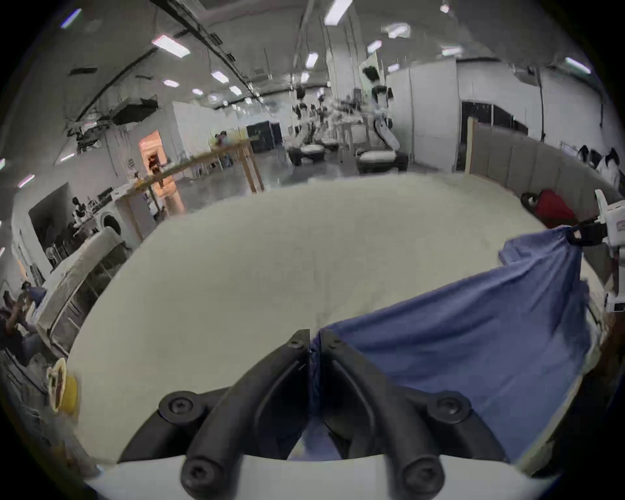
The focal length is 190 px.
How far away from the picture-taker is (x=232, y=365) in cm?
24.1

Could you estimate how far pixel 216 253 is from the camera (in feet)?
1.673

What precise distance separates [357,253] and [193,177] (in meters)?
7.117

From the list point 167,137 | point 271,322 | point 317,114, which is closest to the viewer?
point 271,322

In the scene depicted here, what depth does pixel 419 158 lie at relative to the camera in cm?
262.9

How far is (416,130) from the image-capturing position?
2401 mm

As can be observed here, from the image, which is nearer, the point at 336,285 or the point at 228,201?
the point at 336,285

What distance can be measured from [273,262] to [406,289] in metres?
0.297

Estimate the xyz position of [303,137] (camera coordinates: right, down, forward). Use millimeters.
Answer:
(-186, -2198, 3161)

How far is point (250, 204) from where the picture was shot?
31.39 inches

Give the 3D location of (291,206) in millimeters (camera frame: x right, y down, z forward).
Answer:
(-83, -169, 695)

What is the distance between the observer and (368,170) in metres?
2.195

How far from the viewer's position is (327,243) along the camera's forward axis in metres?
0.466

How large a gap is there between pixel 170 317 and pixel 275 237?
1.172 ft

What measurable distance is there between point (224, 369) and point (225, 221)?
0.591 meters

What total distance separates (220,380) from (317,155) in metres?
3.701

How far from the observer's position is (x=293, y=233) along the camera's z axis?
0.527m

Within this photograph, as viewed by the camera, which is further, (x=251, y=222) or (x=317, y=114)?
(x=317, y=114)

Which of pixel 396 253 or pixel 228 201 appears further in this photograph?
pixel 228 201

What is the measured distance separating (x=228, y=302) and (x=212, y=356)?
0.398ft

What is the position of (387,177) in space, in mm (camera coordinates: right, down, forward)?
(388, -382, 868)

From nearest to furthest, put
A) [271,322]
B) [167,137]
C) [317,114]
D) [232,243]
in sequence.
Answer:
[271,322] → [232,243] → [317,114] → [167,137]

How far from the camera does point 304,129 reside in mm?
3058
